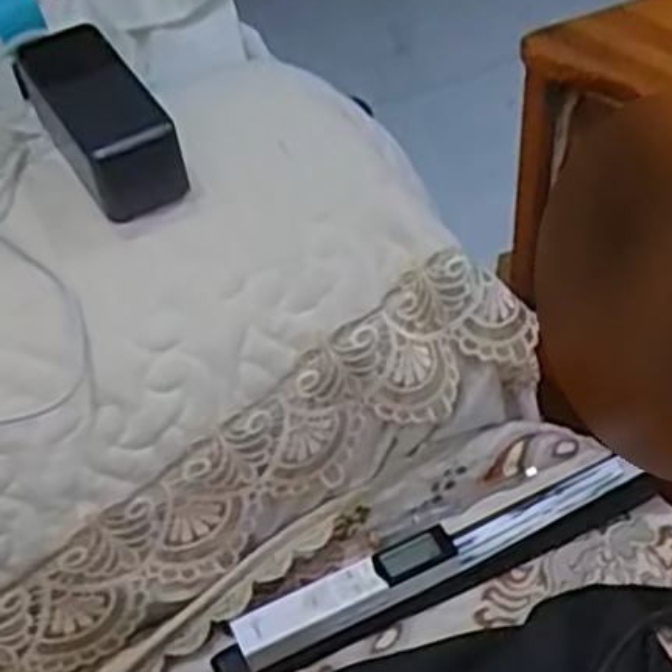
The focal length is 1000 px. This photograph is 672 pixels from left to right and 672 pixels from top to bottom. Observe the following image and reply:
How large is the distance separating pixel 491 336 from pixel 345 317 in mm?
117

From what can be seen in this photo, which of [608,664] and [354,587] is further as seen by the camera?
[354,587]

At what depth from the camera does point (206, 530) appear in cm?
63.8

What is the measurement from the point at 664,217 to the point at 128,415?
535mm

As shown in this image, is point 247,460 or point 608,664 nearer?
point 608,664

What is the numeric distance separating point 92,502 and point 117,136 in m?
0.212

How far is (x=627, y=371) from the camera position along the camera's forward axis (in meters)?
0.936

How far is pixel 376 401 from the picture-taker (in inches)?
26.04

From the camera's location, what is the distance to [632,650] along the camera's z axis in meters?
0.504

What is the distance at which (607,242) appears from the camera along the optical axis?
3.061ft

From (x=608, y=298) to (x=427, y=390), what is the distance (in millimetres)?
334

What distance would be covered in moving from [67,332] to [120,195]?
0.297 ft

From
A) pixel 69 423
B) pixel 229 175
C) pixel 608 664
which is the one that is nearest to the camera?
pixel 608 664

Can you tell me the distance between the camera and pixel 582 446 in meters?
0.750

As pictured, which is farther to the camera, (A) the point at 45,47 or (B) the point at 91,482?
(A) the point at 45,47

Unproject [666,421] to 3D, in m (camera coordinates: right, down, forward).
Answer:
(0.307, 0.079, 0.910)

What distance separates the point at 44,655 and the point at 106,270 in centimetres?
23.7

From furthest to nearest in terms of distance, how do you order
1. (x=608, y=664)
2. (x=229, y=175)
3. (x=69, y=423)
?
(x=229, y=175)
(x=69, y=423)
(x=608, y=664)

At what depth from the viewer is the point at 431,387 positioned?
2.214ft

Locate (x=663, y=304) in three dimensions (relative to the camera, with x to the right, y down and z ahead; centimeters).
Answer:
(29.9, -2.8, 91.0)

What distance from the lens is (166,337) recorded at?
613mm

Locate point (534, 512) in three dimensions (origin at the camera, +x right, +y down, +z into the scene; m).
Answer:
(0.136, 0.121, 0.673)

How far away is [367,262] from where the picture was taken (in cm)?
64.4
